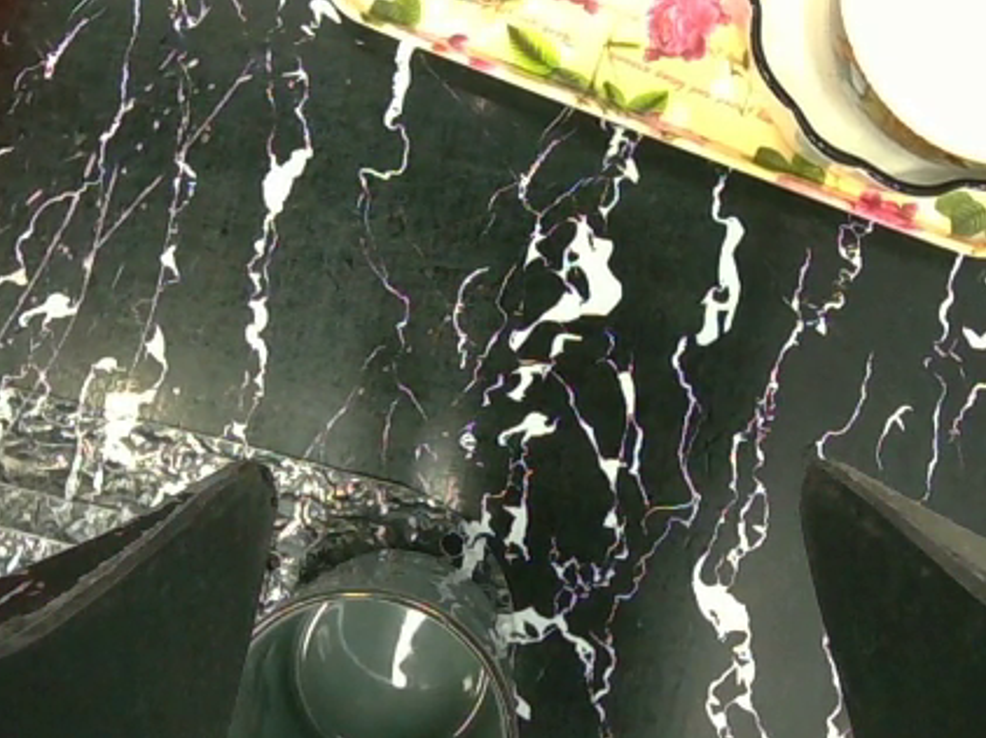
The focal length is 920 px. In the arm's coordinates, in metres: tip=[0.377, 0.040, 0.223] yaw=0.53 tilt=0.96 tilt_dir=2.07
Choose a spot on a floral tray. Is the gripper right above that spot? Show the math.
Floral tray: pixel (664, 68)
Going straight down, the gripper lands at: (524, 464)
Gap right in the image ≈ 0.055 m
Gap up in the image ≈ 0.155 m
Image right, in the arm's axes = (cos(yaw), sin(yaw)) = (cos(0.53), sin(0.53)) = (0.863, 0.506)
Image up, in the arm's axes = (-sin(yaw), cos(yaw)) = (-0.506, 0.863)
Move = gap right * image right + gap up * image up = 0.055 * (0.863, 0.506) + 0.155 * (-0.506, 0.863) = (-0.031, 0.162) m
Goal = tip + move = (0.377, 0.040) + (-0.031, 0.162) = (0.346, 0.202) m
Distance to move = sqrt((-0.031)^2 + 0.162^2) = 0.165 m
Lined up (within 0.02 m)? 0.165 >= 0.02, so no
